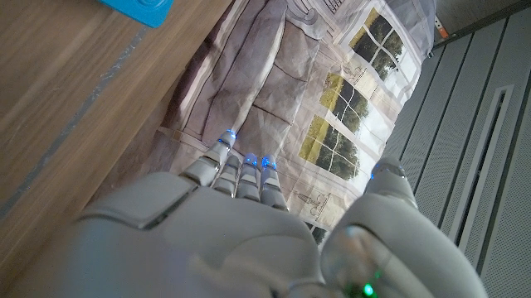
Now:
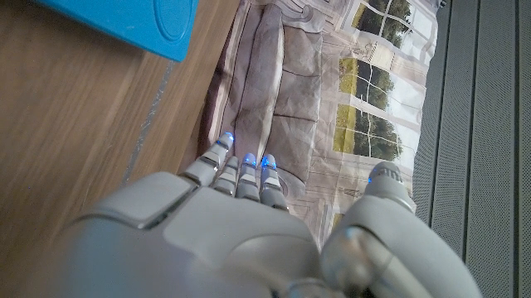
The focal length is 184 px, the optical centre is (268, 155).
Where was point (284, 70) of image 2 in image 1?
[275, 65]
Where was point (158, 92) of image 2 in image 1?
[129, 46]
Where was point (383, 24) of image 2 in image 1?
[376, 54]
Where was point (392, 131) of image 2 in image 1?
[355, 154]
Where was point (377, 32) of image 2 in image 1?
[368, 59]
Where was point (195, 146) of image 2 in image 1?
[164, 110]
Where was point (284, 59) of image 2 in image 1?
[278, 53]
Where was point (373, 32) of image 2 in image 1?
[366, 58]
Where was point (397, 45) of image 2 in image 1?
[382, 78]
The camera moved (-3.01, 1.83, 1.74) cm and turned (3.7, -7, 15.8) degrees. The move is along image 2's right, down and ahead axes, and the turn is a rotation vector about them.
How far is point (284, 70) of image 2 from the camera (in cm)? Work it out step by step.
Same point in image 1: (275, 65)
Lens distortion: small, but non-square pixels can throw off triangulation
Depth ≈ 68.2 cm
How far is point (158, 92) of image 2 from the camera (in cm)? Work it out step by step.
Same point in image 1: (129, 46)
Lens distortion: small, but non-square pixels can throw off triangulation
Depth ≈ 29.1 cm
